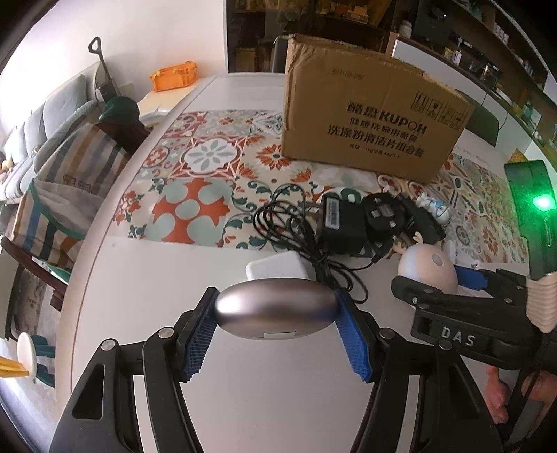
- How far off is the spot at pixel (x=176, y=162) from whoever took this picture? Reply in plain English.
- From the look of it, the spot at pixel (x=176, y=162) is 264 mm from the camera.
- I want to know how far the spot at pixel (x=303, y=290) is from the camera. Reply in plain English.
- Relative to the camera, the spot at pixel (x=303, y=290) sits at a depth of 97 mm.
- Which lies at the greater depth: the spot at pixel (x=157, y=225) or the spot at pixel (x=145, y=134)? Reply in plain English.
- From the camera's viewpoint, the farther of the spot at pixel (x=157, y=225) and the spot at pixel (x=145, y=134) is the spot at pixel (x=145, y=134).
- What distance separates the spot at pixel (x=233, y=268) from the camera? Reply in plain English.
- The scene depth at the spot at pixel (x=233, y=268) is 188 mm.
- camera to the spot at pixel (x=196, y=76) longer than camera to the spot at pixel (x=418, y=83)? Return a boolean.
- true
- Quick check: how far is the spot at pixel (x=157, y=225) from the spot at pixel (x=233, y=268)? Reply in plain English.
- Going straight from the spot at pixel (x=157, y=225) to the spot at pixel (x=233, y=268) covers 102 mm.
